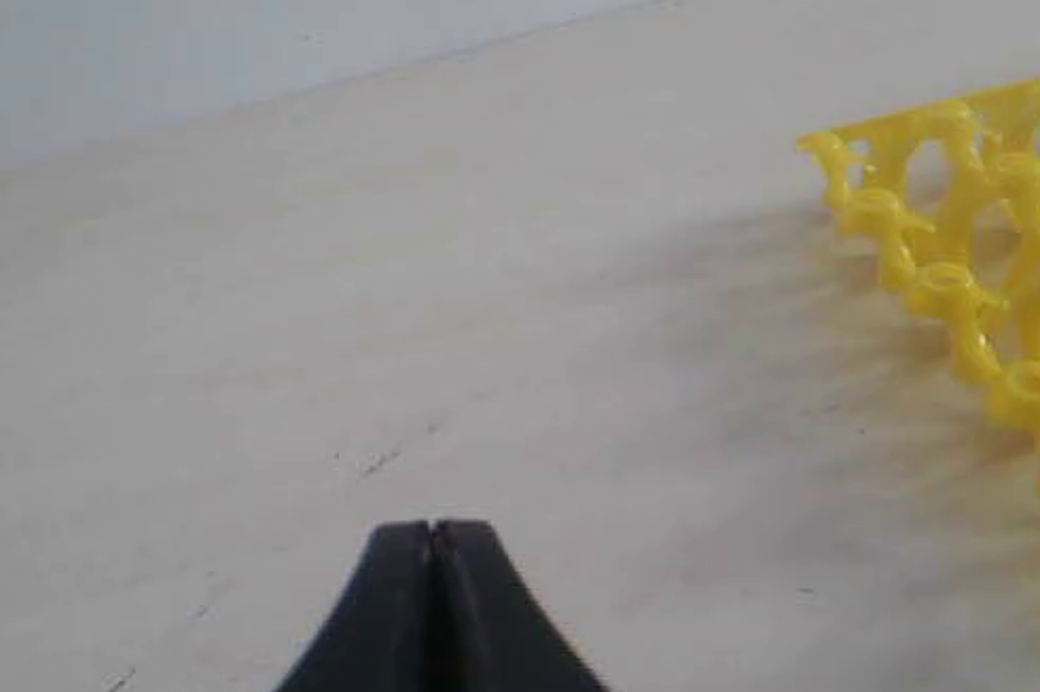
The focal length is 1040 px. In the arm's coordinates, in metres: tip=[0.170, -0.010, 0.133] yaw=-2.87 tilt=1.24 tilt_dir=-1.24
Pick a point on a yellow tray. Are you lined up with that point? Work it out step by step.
Yellow tray: at (996, 305)
Going straight down, the gripper lands: below the picture
Offset right in the picture ≈ 0.159 m
Offset up in the picture ≈ 0.186 m
Picture right, in the arm's axes = (cos(yaw), sin(yaw)) = (cos(-2.87), sin(-2.87)) = (-0.963, -0.268)
Picture up, in the arm's axes = (-sin(yaw), cos(yaw)) = (0.268, -0.963)
Move = offset right · picture right + offset up · picture up = 0.159 · (-0.963, -0.268) + 0.186 · (0.268, -0.963) = (-0.103, -0.222) m
Goal = tip + move = (0.170, -0.010) + (-0.103, -0.222) = (0.067, -0.232) m
Distance to move = √((-0.103)² + (-0.222)²) = 0.245 m
Lined up (within 0.02 m)? 0.245 ≥ 0.02, so no
